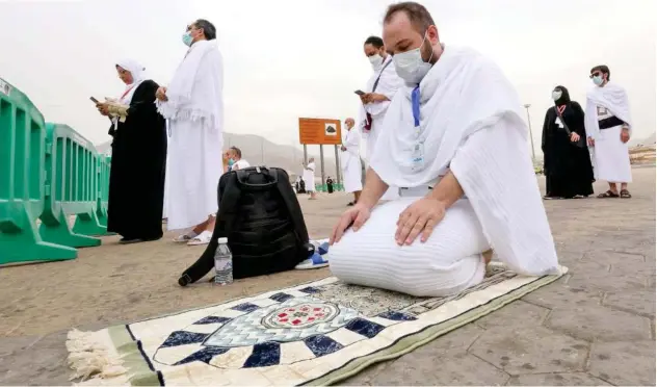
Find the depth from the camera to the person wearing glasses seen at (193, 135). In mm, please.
3321mm
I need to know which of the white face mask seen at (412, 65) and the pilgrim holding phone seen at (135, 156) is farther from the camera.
the pilgrim holding phone
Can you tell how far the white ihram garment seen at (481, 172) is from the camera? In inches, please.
65.7in
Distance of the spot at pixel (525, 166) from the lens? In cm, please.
177.8cm
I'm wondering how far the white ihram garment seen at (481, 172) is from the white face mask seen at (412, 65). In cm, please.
50.7cm
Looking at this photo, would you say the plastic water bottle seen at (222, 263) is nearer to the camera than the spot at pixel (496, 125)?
nope
